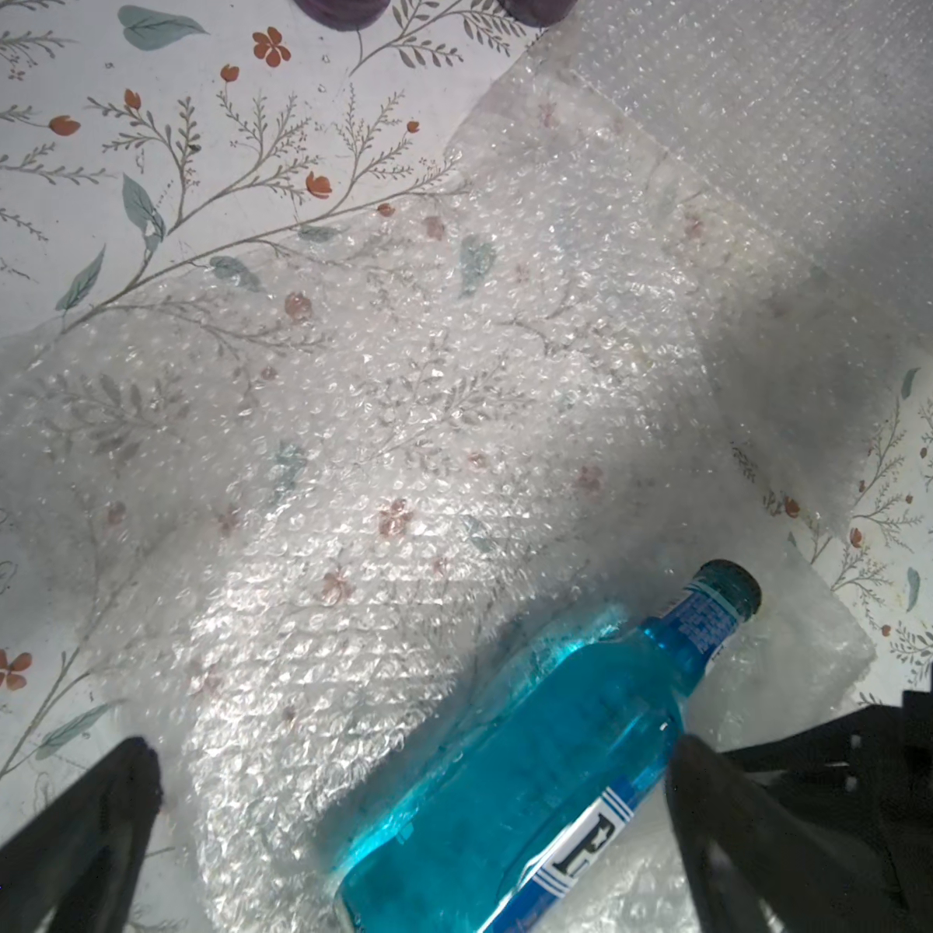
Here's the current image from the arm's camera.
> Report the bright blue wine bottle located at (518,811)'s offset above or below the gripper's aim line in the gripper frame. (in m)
Down 0.092 metres
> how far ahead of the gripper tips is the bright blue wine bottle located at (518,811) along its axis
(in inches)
Approximately 1.9 inches
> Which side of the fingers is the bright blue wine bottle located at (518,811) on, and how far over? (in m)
Right 0.038 metres
